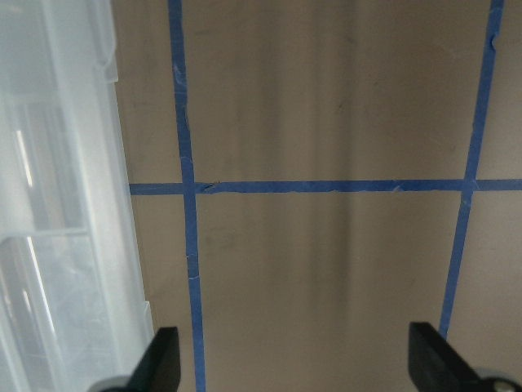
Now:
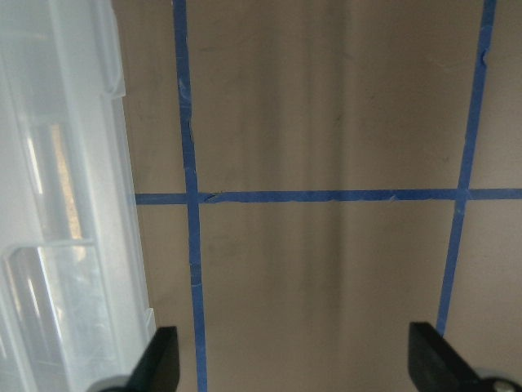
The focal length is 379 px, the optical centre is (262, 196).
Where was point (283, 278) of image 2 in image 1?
[283, 271]
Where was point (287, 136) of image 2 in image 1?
[287, 124]
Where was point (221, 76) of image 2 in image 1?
[218, 60]
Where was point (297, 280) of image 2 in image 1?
[297, 273]
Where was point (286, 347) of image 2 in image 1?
[286, 341]
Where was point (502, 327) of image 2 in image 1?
[507, 322]
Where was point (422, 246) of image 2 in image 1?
[426, 238]
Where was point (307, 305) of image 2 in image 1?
[308, 299]
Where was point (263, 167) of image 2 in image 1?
[262, 156]
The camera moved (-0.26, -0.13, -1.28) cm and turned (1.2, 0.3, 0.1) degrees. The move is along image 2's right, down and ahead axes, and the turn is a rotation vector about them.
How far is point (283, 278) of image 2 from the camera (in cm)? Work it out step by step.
Same point in image 1: (283, 271)
Lens distortion: small
Without the rotation = (283, 271) rotated by (-1.2, -0.3, -0.1) degrees = (281, 279)
Disparity in x = 281 - 283 = -2 px, too small to triangulate
Estimated depth ≈ 37.7 cm
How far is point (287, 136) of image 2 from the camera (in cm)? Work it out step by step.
Same point in image 1: (287, 124)
Lens distortion: small
Without the rotation = (287, 124) rotated by (-1.2, -0.3, -0.1) degrees = (285, 132)
Disparity in y = 132 - 136 = -4 px, too small to triangulate
Estimated depth ≈ 34.1 cm
